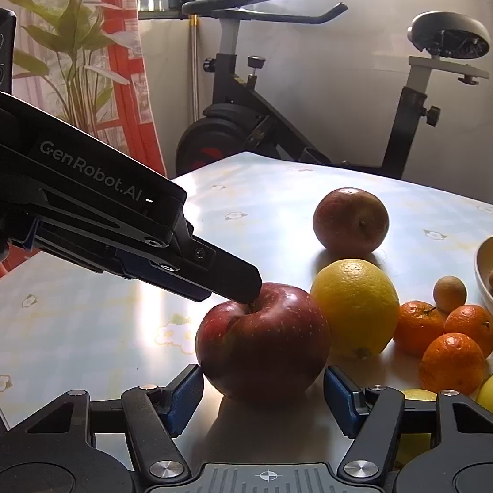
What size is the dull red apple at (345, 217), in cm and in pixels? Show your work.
Real size ≈ 6.2 cm
Edge pixels: (325, 196), (376, 249)
Size in pixels = √((376 − 325)² + (249 − 196)²) = 74 px
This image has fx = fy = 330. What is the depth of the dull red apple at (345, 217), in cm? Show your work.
Distance = focal length × real size ÷ size in pixels = 330 × 6.2 ÷ 74 = 27.6 cm
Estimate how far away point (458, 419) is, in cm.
7.6
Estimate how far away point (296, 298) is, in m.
0.14
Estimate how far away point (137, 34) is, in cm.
60.5
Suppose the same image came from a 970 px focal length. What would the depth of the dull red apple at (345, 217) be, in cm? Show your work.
Distance = focal length × real size ÷ size in pixels = 970 × 6.2 ÷ 74 = 81.3 cm
